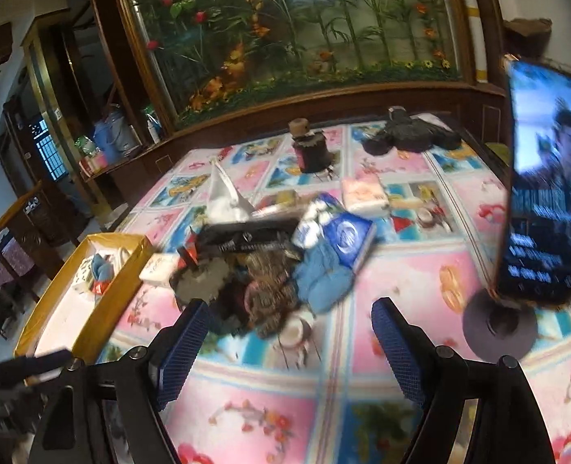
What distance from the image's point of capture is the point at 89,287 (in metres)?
0.318

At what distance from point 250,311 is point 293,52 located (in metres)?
1.326

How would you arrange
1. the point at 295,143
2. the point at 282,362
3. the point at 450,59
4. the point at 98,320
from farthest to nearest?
the point at 450,59 > the point at 295,143 > the point at 98,320 > the point at 282,362

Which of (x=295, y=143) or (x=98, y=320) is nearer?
(x=98, y=320)

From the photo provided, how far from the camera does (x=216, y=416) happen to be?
0.542 feet

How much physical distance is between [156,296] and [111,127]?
1.688 meters

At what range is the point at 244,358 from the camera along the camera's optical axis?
207 mm

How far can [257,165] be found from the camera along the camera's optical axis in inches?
20.86

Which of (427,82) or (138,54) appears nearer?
(427,82)

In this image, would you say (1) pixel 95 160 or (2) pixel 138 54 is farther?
(1) pixel 95 160

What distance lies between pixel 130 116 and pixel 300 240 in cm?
172.5

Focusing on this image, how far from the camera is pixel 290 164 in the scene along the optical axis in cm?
48.9

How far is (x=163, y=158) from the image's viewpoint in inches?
57.79

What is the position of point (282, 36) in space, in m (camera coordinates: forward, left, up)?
(1.012, 0.020, 1.009)

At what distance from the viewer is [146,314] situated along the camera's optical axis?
0.279 meters

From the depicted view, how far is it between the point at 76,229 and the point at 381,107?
3891 mm

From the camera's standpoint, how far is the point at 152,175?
1477 mm

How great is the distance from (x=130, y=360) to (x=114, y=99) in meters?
2.206

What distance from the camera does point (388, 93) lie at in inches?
40.43

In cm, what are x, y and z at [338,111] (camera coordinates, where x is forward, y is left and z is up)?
(115.2, -26.8, 61.4)

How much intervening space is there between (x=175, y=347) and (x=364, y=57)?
1.402 meters

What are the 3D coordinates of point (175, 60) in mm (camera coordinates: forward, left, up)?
(1154, 676, 1044)

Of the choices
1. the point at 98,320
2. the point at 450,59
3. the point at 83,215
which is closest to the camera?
the point at 98,320
